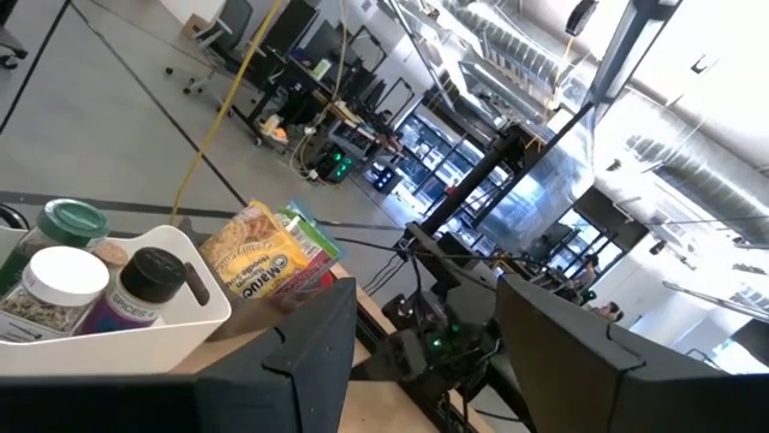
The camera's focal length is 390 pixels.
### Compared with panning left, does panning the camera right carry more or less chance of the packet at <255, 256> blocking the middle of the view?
less

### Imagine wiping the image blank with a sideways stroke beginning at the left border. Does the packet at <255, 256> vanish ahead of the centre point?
yes

